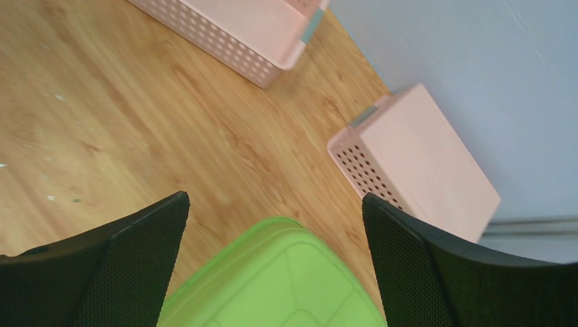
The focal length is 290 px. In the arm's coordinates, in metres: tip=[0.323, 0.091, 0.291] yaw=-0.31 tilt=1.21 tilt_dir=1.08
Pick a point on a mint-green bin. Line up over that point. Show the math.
Mint-green bin: pixel (275, 282)
Where the gripper would land: (192, 231)
Gap right in the image: about 0.086 m
Gap up in the image: about -0.059 m
Image right, in the arm's axes = (cos(yaw), sin(yaw)) = (cos(-0.31), sin(-0.31)) = (0.952, -0.305)
Image up, in the arm's axes = (-sin(yaw), cos(yaw)) = (0.305, 0.952)
Move = gap right * image right + gap up * image up = 0.086 * (0.952, -0.305) + (-0.059) * (0.305, 0.952) = (0.064, -0.082) m
New position = tip + move = (0.323, 0.091) + (0.064, -0.082) = (0.387, 0.009) m
Distance to move = sqrt(0.064^2 + (-0.082)^2) = 0.104 m
Lined up to begin with (within 0.02 m)? 0.104 >= 0.02, so no
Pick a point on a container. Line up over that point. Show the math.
Container: pixel (253, 33)
Where the gripper would land: (192, 231)
Gap right in the image: about 0.067 m
Gap up in the image: about 0.333 m
Image right, in the arm's axes = (cos(yaw), sin(yaw)) = (cos(-0.31), sin(-0.31)) = (0.952, -0.305)
Image up, in the arm's axes = (-sin(yaw), cos(yaw)) = (0.305, 0.952)
Move = gap right * image right + gap up * image up = 0.067 * (0.952, -0.305) + 0.333 * (0.305, 0.952) = (0.165, 0.297) m
New position = tip + move = (0.323, 0.091) + (0.165, 0.297) = (0.488, 0.388) m
Distance to move = sqrt(0.165^2 + 0.297^2) = 0.340 m
Lined up to begin with (within 0.02 m)? 0.340 >= 0.02, so no
